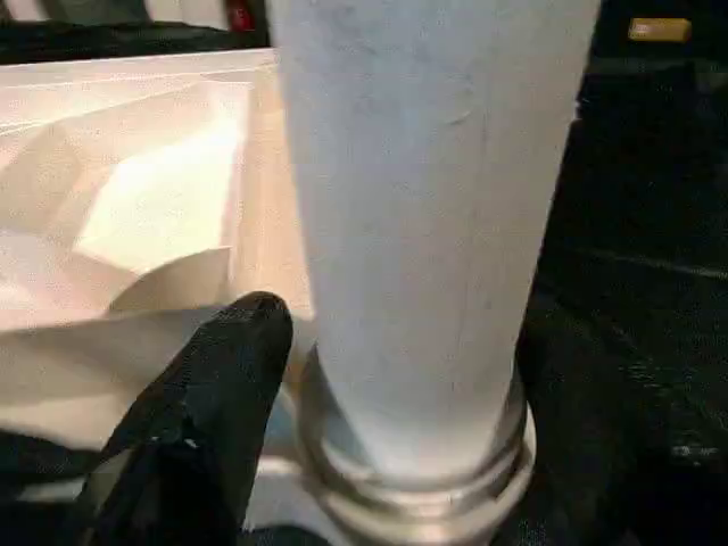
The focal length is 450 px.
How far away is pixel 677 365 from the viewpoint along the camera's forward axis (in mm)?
207

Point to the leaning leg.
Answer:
[422,228]
